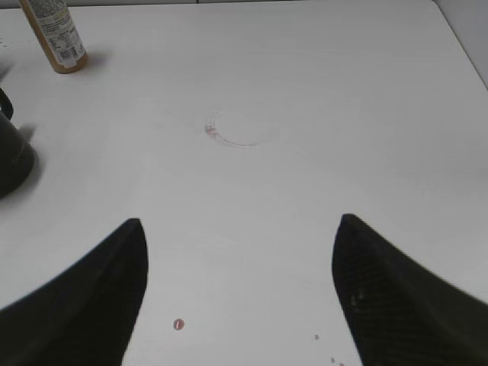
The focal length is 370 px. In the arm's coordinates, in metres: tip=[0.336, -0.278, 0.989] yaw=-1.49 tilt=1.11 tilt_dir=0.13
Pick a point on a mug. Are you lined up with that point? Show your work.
Mug: at (11, 156)
Going straight down, the gripper lands: below the picture
Error right in the picture ≈ -0.241 m
Error up in the picture ≈ 0.197 m
Picture right, in the arm's axes = (cos(yaw), sin(yaw)) = (cos(-1.49), sin(-1.49)) = (0.081, -0.997)
Picture up, in the arm's axes = (-sin(yaw), cos(yaw)) = (0.997, 0.081)
Move = error right * picture right + error up * picture up = -0.241 * (0.081, -0.997) + 0.197 * (0.997, 0.081) = (0.177, 0.256) m
Target = tip + move = (0.336, -0.278) + (0.177, 0.256) = (0.513, -0.022) m
Length of the move = sqrt(0.177^2 + 0.256^2) = 0.311 m
Lined up (within 0.02 m)? 0.311 >= 0.02, so no
